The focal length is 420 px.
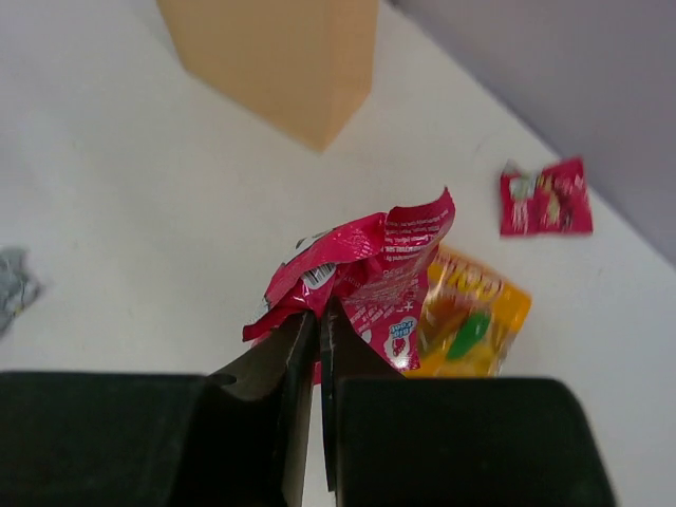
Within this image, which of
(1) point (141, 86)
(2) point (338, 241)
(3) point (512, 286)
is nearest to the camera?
(2) point (338, 241)

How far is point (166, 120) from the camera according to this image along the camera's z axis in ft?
1.63

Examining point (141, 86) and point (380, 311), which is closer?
point (380, 311)

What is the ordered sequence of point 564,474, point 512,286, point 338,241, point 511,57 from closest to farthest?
point 564,474 → point 338,241 → point 512,286 → point 511,57

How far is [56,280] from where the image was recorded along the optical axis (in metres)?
0.44

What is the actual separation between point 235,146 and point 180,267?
15.7 cm

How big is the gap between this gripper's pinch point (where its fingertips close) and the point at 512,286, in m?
0.28

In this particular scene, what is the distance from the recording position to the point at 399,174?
480mm

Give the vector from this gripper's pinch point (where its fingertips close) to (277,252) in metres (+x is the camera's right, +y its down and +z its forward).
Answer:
(-0.060, -0.024, 0.301)

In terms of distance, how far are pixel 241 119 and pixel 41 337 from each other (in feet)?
1.05

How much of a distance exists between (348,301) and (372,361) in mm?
59

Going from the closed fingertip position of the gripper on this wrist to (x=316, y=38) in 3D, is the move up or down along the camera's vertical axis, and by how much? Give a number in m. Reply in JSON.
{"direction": "up", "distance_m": 0.195}

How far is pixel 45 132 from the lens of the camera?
0.49 metres

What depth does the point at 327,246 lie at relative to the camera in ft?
0.41

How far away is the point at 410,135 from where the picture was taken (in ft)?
1.63

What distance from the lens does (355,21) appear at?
0.37m

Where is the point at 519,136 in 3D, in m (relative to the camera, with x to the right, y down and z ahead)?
(0.219, -0.149, 0.498)

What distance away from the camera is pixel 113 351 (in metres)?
0.42

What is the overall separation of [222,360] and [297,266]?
32.6 cm

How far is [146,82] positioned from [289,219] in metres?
0.26

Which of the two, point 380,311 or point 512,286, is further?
point 512,286

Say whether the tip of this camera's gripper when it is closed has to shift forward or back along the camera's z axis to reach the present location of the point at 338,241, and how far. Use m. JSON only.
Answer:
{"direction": "back", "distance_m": 0.024}

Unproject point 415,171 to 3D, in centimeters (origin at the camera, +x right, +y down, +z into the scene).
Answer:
(9.0, -10.3, 48.2)

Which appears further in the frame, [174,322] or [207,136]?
[207,136]

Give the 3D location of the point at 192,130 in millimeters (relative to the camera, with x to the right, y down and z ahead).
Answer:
(-174, -155, 493)

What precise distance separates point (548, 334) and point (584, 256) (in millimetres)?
101

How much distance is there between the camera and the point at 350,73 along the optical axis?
415mm
